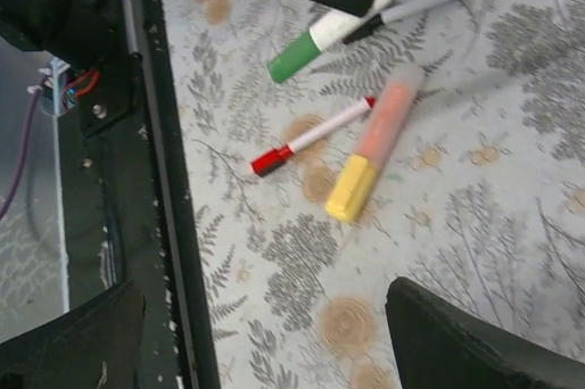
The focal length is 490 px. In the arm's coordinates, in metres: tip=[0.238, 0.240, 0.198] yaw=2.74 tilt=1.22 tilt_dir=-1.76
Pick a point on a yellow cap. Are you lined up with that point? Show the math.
Yellow cap: at (357, 178)
Spot straight below the gripper: (420, 331)
Gap right in the picture: about -0.029 m
Gap up in the picture: about 0.103 m
Picture right, in the arm's axes = (cos(yaw), sin(yaw)) = (cos(2.74), sin(2.74)) = (-0.920, 0.391)
Picture up, in the arm's axes = (-sin(yaw), cos(yaw)) = (-0.391, -0.920)
Move = gap right * picture right + gap up * picture up = -0.029 * (-0.920, 0.391) + 0.103 * (-0.391, -0.920) = (-0.014, -0.106) m
Target = tip + move = (0.238, 0.240) + (-0.014, -0.106) = (0.224, 0.134) m
Length of the move = sqrt((-0.014)^2 + (-0.106)^2) = 0.107 m
Lined up (within 0.02 m)? 0.107 >= 0.02, so no
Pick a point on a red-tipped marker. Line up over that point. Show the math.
Red-tipped marker: at (278, 155)
Spot straight below the gripper: (420, 331)
Gap right in the picture: about -0.093 m
Gap up in the picture: about 0.137 m
Picture right, in the arm's axes = (cos(yaw), sin(yaw)) = (cos(2.74), sin(2.74)) = (-0.920, 0.391)
Picture up, in the arm's axes = (-sin(yaw), cos(yaw)) = (-0.391, -0.920)
Move = gap right * picture right + gap up * picture up = -0.093 * (-0.920, 0.391) + 0.137 * (-0.391, -0.920) = (0.032, -0.162) m
Target = tip + move = (0.238, 0.240) + (0.032, -0.162) = (0.270, 0.078) m
Length of the move = sqrt(0.032^2 + (-0.162)^2) = 0.165 m
Lined up already (within 0.02 m)? 0.165 >= 0.02, so no
